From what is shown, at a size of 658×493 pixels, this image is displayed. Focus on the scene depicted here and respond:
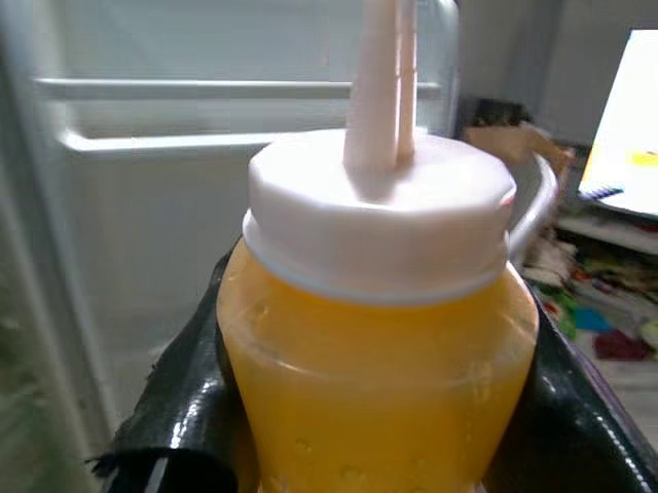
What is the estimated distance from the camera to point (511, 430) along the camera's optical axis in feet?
0.20

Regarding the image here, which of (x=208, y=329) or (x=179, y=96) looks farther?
(x=179, y=96)

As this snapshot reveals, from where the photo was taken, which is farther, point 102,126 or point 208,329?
point 102,126

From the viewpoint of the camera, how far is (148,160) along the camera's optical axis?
346 millimetres

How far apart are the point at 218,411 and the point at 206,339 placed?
0.01m

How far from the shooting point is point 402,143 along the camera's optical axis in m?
0.07

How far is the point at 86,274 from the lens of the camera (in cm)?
41.6

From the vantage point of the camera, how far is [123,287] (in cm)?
42.8

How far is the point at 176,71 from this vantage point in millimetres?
359

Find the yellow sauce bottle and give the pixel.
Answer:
(379, 350)

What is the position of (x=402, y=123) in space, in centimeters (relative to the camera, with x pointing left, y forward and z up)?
(-1.1, 6.3, 1.8)

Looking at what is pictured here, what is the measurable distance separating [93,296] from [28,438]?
294 millimetres

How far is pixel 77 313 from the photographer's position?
432 millimetres

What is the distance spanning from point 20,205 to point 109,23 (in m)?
0.18

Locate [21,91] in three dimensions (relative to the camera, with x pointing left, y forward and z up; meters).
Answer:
(0.237, 0.316, 0.114)

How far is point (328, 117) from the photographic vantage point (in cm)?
37.7

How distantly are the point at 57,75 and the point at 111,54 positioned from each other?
1.98 inches
